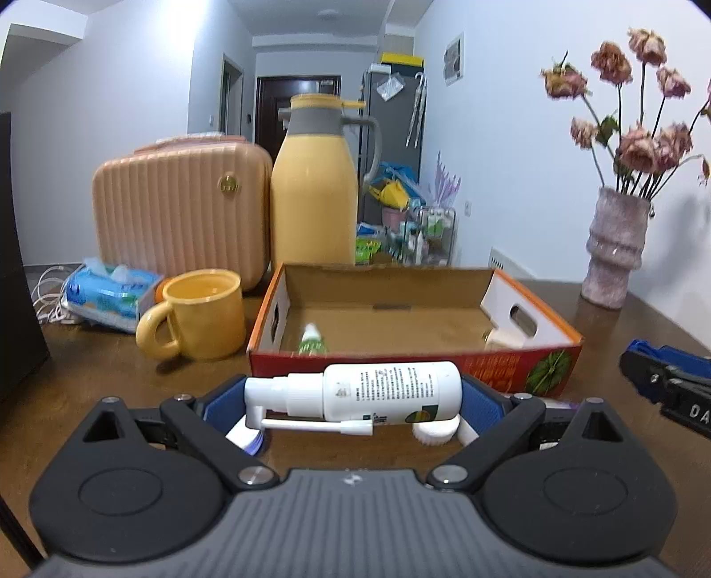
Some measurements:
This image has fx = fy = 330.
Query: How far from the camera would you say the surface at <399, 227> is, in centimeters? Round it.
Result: about 254 centimeters
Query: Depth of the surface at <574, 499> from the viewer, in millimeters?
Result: about 44 millimeters
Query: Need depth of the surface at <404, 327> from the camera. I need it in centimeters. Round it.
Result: about 45 centimeters
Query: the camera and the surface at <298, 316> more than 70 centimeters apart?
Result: no
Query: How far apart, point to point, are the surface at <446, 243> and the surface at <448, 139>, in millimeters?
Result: about 779 millimeters
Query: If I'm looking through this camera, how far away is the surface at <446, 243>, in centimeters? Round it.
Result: about 207 centimeters
